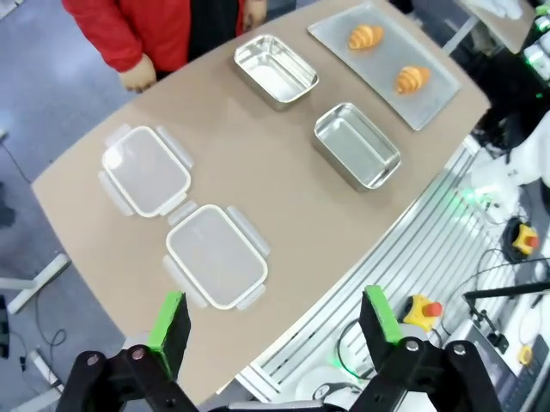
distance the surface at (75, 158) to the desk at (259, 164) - 41.1 centimetres
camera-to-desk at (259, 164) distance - 64.1 centimetres
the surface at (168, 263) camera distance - 56.5 centimetres
